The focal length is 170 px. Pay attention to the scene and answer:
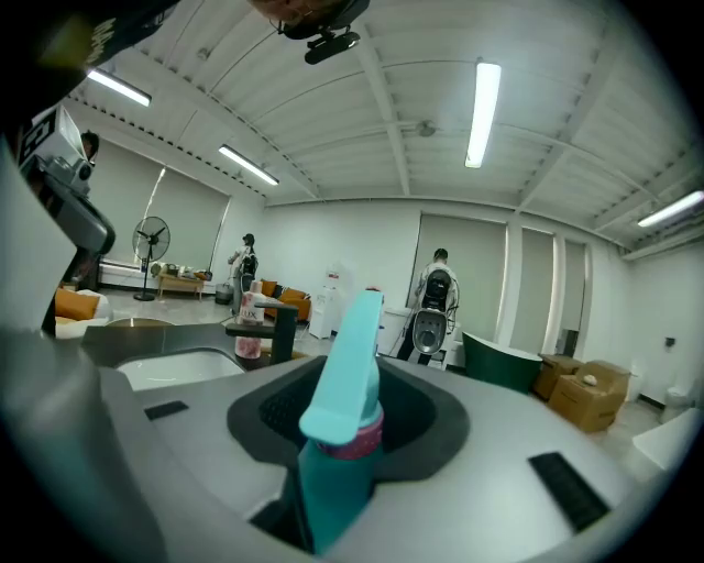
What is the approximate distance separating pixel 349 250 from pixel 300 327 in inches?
68.20

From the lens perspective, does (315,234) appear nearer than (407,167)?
No

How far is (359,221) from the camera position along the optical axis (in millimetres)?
3146

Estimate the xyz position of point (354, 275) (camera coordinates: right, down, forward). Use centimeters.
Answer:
(2.4, -4.9, 306.4)

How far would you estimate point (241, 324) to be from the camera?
1.107 feet

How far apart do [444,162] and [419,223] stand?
1.100 metres

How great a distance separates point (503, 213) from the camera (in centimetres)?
213.7

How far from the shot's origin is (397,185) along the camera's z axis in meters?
2.677

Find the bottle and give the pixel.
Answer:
(334, 462)

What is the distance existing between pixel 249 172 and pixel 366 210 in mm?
2677

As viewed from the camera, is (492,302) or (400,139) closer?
(400,139)

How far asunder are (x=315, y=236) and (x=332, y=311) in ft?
5.510

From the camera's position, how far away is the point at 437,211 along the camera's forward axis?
261.6cm

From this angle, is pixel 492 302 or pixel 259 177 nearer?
pixel 492 302

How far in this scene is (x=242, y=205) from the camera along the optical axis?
11.881 ft

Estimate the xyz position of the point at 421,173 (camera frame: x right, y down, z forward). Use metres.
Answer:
(1.055, -1.622, 2.205)

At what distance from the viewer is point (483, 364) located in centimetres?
153.3

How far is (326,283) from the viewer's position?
9.490 feet
